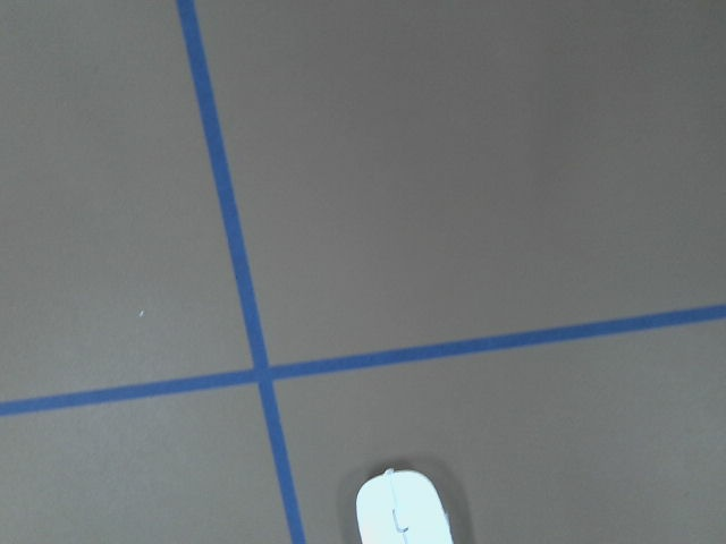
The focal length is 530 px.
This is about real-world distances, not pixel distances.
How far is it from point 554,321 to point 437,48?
185 mm

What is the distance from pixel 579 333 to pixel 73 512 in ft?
1.243

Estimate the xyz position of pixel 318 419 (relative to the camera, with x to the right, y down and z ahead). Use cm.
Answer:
(-3.1, 10.0, 36.1)

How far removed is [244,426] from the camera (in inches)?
14.25

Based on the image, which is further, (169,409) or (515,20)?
(169,409)

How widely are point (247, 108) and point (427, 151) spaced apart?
0.109 meters

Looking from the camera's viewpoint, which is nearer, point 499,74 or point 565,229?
point 499,74

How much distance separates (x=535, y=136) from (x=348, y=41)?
0.404ft

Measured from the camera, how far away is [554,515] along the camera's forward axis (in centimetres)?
37.8

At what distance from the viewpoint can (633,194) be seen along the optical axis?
322 mm

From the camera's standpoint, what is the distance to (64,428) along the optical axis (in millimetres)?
365

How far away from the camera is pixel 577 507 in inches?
14.84

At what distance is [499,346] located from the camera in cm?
34.7

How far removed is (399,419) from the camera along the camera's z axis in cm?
36.0

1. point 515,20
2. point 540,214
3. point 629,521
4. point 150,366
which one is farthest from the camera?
point 629,521

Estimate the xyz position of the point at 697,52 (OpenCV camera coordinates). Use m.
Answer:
(0.193, -0.129, 0.303)

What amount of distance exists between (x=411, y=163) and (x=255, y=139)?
94 millimetres

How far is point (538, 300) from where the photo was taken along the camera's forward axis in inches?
13.34

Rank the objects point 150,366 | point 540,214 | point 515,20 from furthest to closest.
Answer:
point 150,366, point 540,214, point 515,20

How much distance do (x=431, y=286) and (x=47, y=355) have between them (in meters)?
0.259

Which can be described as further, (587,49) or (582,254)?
(582,254)

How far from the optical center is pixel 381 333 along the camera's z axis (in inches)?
13.59

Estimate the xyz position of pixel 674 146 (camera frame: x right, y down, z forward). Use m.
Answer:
(0.187, -0.077, 0.315)
